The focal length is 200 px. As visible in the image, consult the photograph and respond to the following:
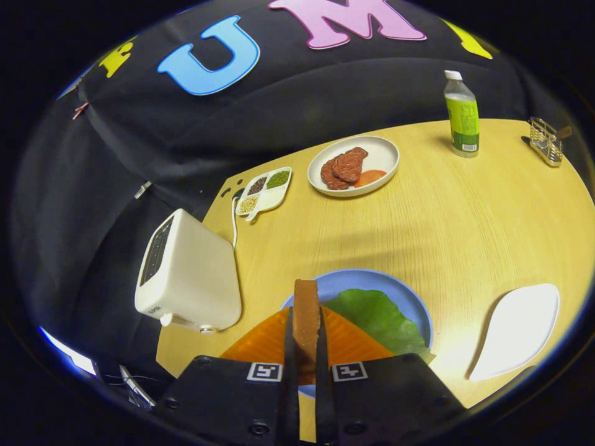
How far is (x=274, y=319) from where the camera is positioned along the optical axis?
0.12 metres

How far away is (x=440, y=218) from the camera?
25.0 centimetres

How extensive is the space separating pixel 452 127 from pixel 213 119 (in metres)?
0.69

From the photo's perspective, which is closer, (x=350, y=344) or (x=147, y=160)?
(x=350, y=344)

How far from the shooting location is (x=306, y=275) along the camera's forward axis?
1.014ft

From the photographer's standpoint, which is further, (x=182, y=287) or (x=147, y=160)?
(x=147, y=160)

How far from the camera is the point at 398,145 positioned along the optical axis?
1.335 ft

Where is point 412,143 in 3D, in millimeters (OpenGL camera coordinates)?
(263, 217, -384)

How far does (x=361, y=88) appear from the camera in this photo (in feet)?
1.36

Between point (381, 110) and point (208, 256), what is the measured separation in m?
0.60

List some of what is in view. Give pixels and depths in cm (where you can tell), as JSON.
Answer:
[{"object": "flat green lettuce leaf", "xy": [380, 316]}, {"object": "pale wooden table", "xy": [465, 229], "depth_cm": 21.5}, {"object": "small wire rack", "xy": [546, 142]}, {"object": "round blue plate", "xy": [367, 282], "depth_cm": 22.9}, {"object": "white boxy toaster", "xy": [185, 272], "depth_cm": 24.9}, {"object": "green-labelled plastic bottle", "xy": [462, 114]}]

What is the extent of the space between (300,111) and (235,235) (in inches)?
17.47

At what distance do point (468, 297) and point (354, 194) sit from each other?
10.78 inches

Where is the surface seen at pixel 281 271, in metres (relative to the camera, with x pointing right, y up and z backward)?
(-0.028, -0.095, -0.339)

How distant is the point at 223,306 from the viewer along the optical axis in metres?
0.28

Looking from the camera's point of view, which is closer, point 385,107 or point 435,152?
point 435,152

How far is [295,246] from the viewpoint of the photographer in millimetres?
361

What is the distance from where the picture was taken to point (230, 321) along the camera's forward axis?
0.29 metres
